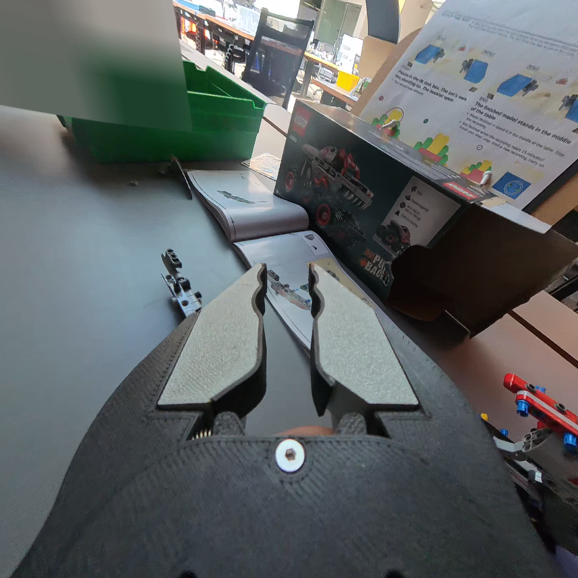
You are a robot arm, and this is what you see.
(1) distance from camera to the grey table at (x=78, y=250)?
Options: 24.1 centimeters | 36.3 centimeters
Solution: 24.1 centimeters
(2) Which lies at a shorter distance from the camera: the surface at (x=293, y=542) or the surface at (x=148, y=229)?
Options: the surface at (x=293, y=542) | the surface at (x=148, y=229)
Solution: the surface at (x=293, y=542)
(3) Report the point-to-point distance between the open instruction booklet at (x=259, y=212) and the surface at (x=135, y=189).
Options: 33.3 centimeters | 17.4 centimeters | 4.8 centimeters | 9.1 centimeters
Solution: 17.4 centimeters
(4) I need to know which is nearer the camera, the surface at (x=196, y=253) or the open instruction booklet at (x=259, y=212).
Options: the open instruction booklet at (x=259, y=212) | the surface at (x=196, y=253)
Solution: the surface at (x=196, y=253)
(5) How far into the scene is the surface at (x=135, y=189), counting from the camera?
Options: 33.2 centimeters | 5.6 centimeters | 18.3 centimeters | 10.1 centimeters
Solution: 33.2 centimeters
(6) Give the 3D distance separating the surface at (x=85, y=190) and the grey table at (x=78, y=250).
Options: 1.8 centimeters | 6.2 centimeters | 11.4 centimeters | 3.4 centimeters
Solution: 11.4 centimeters
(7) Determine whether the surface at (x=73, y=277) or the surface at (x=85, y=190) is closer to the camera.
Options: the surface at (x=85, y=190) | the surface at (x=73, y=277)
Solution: the surface at (x=73, y=277)
